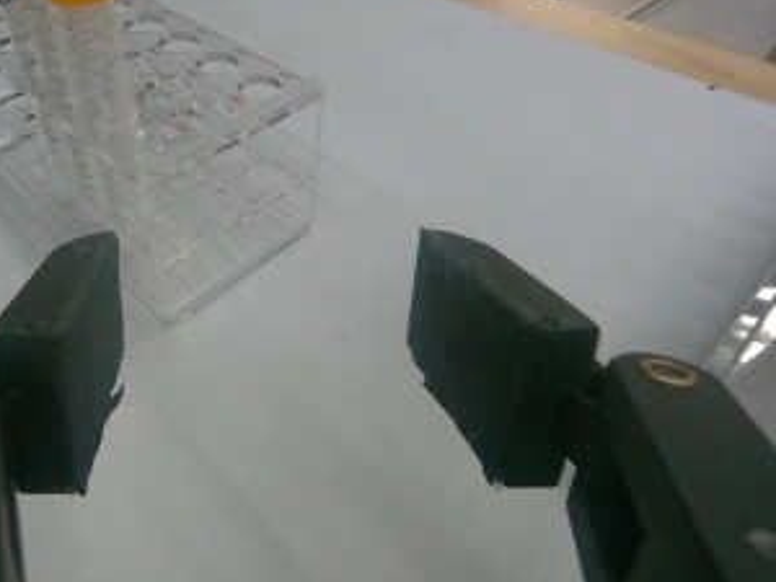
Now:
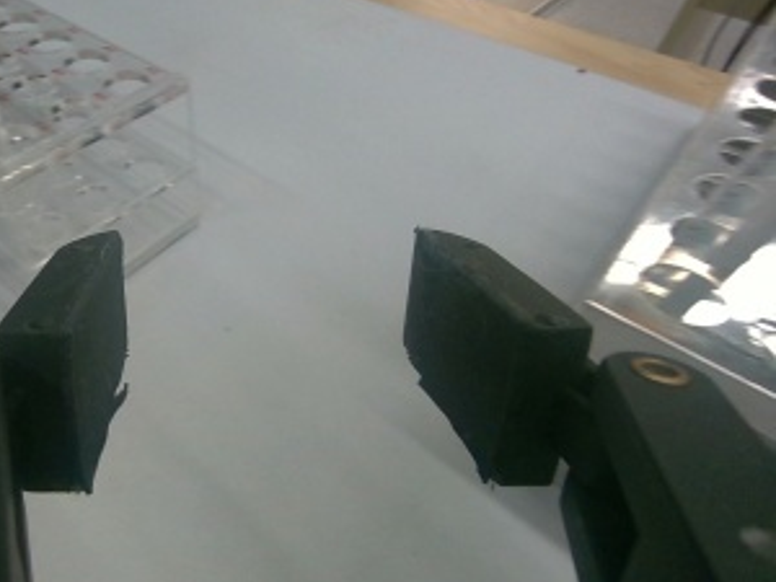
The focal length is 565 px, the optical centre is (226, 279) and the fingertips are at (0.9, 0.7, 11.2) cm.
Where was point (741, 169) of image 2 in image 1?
out of view
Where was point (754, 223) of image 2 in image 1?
out of view
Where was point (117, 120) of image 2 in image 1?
[256, 125]
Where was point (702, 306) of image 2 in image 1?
out of view
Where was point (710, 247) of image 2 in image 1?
out of view
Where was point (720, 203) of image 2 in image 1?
out of view
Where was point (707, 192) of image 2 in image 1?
out of view
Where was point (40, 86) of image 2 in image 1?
[171, 87]
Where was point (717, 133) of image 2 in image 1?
out of view
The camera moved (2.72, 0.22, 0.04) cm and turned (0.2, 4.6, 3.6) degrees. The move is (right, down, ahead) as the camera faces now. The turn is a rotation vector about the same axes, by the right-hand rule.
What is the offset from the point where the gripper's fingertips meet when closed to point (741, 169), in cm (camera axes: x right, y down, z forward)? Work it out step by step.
Match in image 1: out of view, so can't triangulate
Depth ≈ 16.2 cm
Right of the camera = (x − centre x) × depth / focal length = (741 − 226) × 16.2 / 565 = 14.8 cm
Down from the camera = (y − centre y) × depth / focal length = (169 − 279) × 16.2 / 565 = -3.2 cm
Offset = (right, down, depth) − fingertips = (14.8, -3.2, 16.2) − (0.9, 0.7, 11.2) = (13.9, -3.9, 5.0) cm
Between the fingers? no
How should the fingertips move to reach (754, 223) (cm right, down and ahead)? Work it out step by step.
Match in image 1: out of view, so can't triangulate
Depth ≈ 13.2 cm
Right of the camera = (x − centre x) × depth / focal length = (754 − 226) × 13.2 / 565 = 12.3 cm
Down from the camera = (y − centre y) × depth / focal length = (223 − 279) × 13.2 / 565 = -1.3 cm
Offset = (right, down, depth) − fingertips = (12.3, -1.3, 13.2) − (0.9, 0.7, 11.2) = (11.4, -2.0, 2.0) cm
Between the fingers? no
